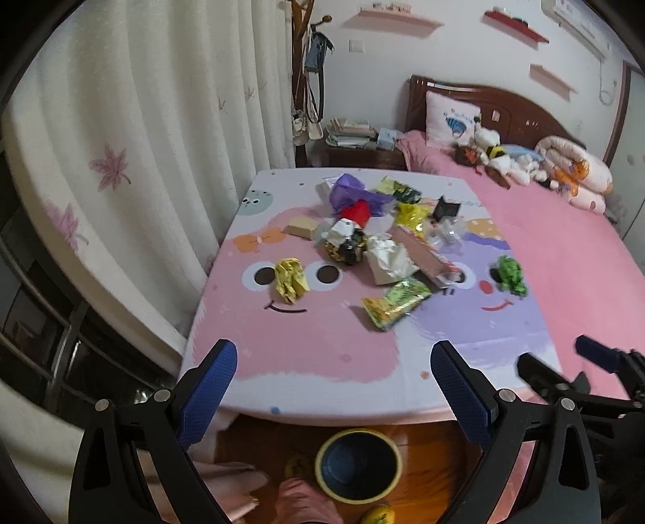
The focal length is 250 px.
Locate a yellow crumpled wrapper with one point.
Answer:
(290, 279)

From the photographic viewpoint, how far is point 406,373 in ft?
1.001

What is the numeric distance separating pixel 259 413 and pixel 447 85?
219.8 cm

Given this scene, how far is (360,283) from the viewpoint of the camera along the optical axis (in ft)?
1.356

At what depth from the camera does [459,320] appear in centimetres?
35.6

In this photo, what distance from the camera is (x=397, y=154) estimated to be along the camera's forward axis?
1483mm

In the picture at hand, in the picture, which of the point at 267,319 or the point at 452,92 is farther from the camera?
the point at 452,92

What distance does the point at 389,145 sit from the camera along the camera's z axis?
1.444 meters

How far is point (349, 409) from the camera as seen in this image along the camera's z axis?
276 millimetres

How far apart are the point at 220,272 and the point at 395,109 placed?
75.36 inches

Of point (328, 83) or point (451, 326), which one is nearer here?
point (451, 326)

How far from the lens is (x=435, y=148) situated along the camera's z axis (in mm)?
1328

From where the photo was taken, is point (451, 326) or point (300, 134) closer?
point (451, 326)

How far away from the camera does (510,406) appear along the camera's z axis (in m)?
0.063

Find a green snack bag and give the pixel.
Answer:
[397, 302]

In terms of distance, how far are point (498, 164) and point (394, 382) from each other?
1.493m

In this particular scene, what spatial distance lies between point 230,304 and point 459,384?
36.9 cm

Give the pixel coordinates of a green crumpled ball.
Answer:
(511, 274)

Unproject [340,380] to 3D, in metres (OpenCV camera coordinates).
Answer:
(0.012, 0.139, 0.303)

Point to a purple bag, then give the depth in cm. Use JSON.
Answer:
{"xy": [354, 193], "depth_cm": 52.6}

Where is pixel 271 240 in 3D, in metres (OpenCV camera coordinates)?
(-0.123, -0.068, 0.493)

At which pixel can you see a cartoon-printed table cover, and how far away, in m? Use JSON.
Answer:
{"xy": [323, 347], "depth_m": 0.335}
